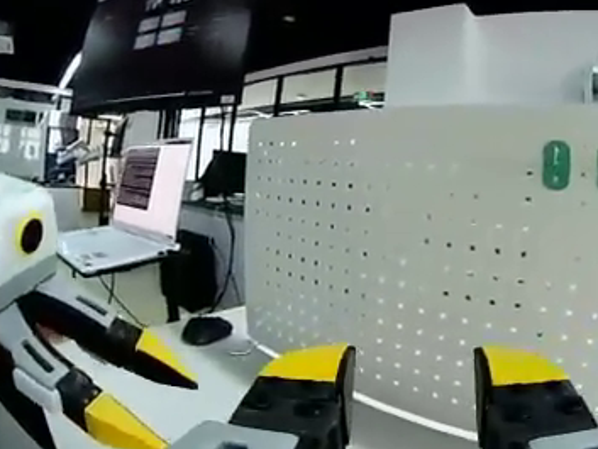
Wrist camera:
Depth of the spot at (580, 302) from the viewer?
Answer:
around 24.1 cm
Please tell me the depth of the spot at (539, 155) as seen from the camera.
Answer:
around 25.9 cm
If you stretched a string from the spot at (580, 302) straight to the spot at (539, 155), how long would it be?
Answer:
around 14.2 cm
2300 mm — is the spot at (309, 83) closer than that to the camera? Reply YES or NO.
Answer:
NO
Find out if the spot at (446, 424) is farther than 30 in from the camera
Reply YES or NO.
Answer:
NO
